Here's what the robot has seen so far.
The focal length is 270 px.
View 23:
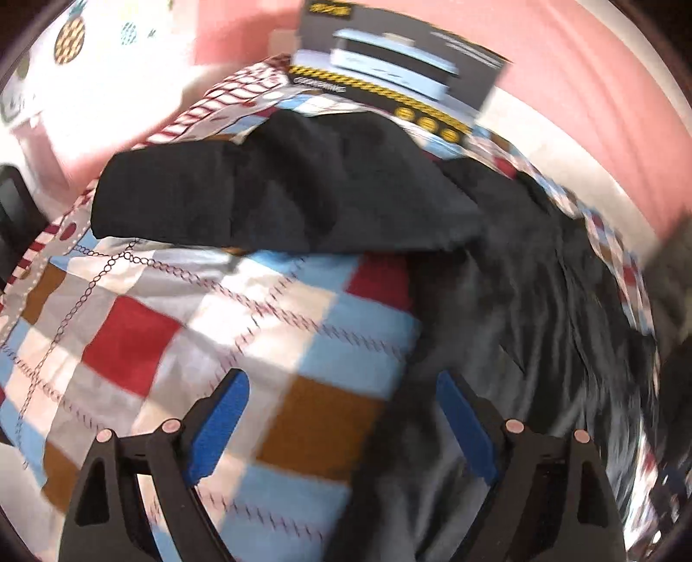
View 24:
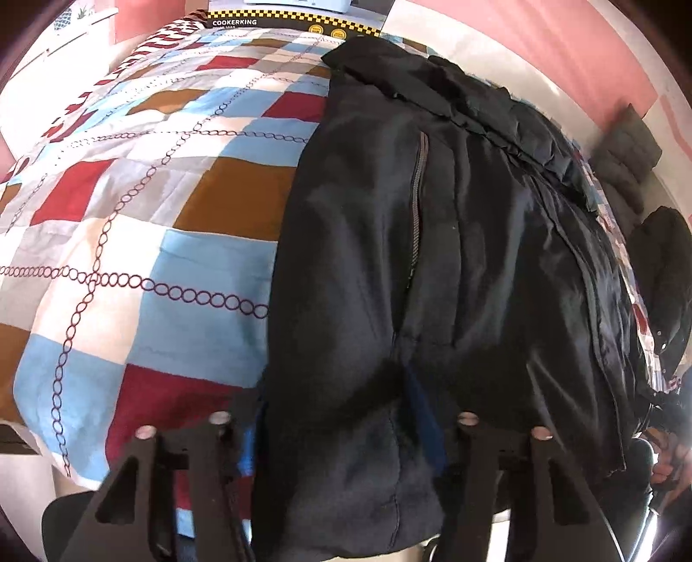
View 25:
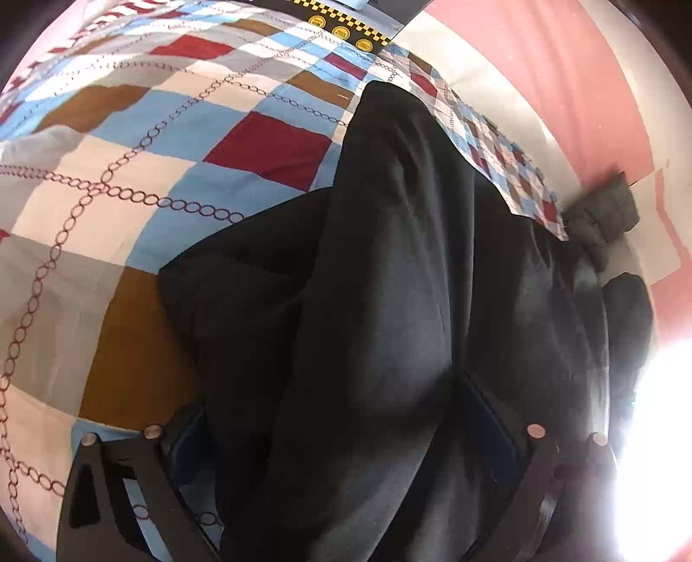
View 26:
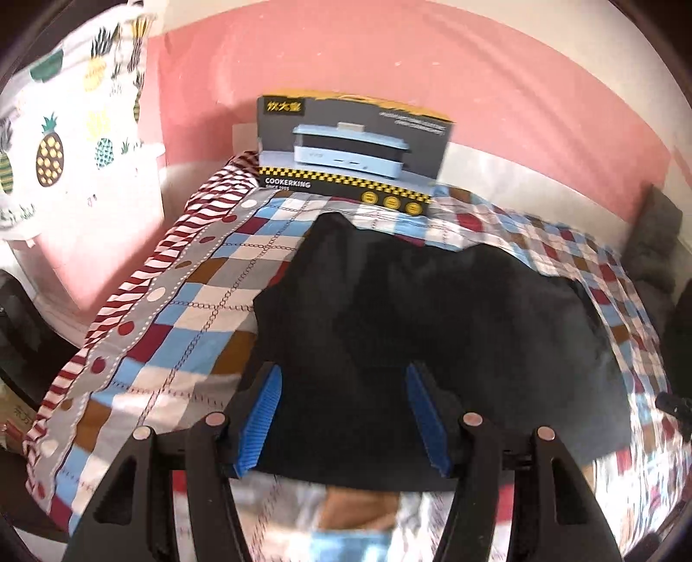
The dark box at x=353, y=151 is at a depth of 519mm.
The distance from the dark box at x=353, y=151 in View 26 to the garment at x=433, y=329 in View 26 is 449mm.
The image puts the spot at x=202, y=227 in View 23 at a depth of 201mm.
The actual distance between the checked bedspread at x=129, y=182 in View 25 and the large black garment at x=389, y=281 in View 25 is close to 133mm.
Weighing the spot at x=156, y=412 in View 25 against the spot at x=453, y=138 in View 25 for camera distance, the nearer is the spot at x=156, y=412 in View 25.
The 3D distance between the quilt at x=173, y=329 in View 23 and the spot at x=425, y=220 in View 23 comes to 226mm.
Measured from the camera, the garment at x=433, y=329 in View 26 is 242mm away.
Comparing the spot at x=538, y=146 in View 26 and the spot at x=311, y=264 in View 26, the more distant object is the spot at x=538, y=146 in View 26.
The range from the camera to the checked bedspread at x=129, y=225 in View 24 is 119mm.
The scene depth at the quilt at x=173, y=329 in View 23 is 168mm.
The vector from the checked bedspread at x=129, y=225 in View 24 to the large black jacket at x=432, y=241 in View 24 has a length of 184mm.
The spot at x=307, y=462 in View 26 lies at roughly 172mm from the camera.
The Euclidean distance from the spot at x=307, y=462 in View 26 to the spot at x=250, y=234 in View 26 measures 400mm.
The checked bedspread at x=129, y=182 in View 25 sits 92mm from the camera.
